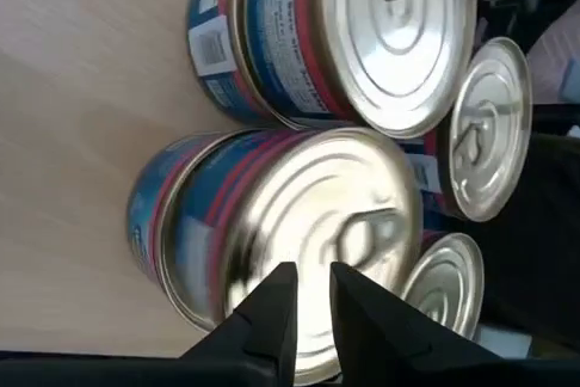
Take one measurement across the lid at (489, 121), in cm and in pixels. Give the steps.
Physical size ≈ 8.7 cm
Edges: (483, 219), (496, 38)
Apparent size = sqrt((496 - 483)^2 + (219 - 38)^2) = 181 px
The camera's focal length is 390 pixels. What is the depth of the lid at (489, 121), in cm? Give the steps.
Distance = focal length * physical size / apparent size = 390 * 8.7 / 181 = 18.7 cm
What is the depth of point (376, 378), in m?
0.07
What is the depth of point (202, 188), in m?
0.13
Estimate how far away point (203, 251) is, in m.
0.12
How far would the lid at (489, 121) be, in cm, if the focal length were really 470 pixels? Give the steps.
Distance = focal length * physical size / apparent size = 470 * 8.7 / 181 = 22.6 cm
